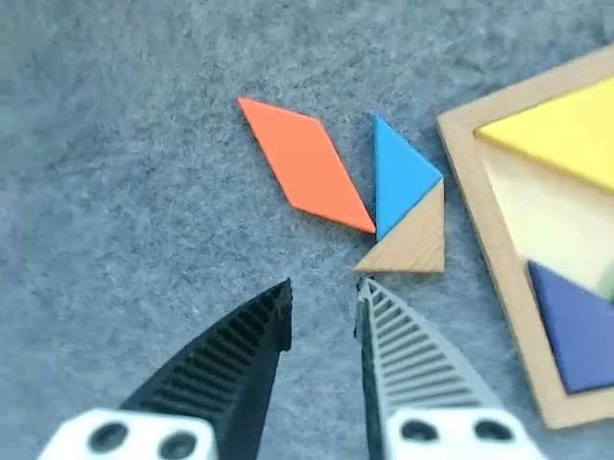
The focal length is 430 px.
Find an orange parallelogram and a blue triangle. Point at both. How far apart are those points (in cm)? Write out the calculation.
Orange parallelogram: at (295, 143), depth ≈ 16.6 cm
Blue triangle: at (406, 176), depth ≈ 16.1 cm
Offset across the image ≈ 4.4 cm
Depth offset = 16.6 - 16.1 = 0.5 cm
Straight-line distance = √(offset across the image² + depth offset²) = √(4.4² + 0.5²) = 4.4 cm
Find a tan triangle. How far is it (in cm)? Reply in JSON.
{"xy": [413, 248], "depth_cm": 16.1}
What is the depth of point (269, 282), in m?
0.18
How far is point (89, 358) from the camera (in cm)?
19.7
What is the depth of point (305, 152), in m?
0.17
